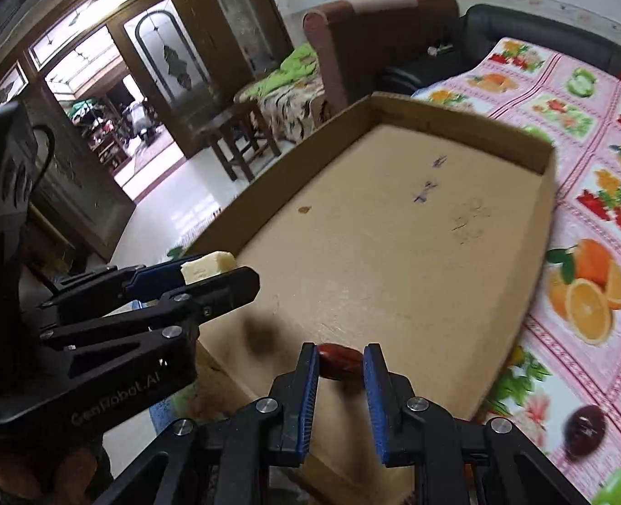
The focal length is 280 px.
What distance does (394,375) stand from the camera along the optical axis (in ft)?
0.300

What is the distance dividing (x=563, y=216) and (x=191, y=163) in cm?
298.9

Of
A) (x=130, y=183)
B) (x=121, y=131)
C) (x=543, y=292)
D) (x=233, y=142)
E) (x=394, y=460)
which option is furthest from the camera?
(x=121, y=131)

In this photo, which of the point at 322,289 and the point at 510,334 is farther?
the point at 322,289

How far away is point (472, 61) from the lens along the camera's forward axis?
3.369 ft

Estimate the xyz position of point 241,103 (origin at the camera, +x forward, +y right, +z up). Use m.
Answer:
(1.752, -0.504, 1.055)

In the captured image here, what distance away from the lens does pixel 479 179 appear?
0.204 meters

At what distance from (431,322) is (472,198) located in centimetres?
11.3

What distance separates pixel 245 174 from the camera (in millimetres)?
1798

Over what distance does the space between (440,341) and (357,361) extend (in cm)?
5.9

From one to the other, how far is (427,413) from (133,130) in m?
5.488

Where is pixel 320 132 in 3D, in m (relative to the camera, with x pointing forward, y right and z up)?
(0.257, 0.007, 0.117)

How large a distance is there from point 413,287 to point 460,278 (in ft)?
0.105

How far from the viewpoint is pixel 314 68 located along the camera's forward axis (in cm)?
186.6

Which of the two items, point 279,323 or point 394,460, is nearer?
point 394,460

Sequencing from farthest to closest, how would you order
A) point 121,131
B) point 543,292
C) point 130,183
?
1. point 121,131
2. point 130,183
3. point 543,292

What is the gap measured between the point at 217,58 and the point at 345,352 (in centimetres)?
319.5

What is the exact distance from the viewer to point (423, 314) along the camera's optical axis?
154mm

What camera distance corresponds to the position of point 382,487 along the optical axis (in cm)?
10.3

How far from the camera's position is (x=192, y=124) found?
8.545ft

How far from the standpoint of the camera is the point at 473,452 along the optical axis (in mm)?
53

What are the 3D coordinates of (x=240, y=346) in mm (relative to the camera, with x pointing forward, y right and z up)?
(182, -49, -63)

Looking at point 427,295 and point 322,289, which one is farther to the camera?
point 322,289
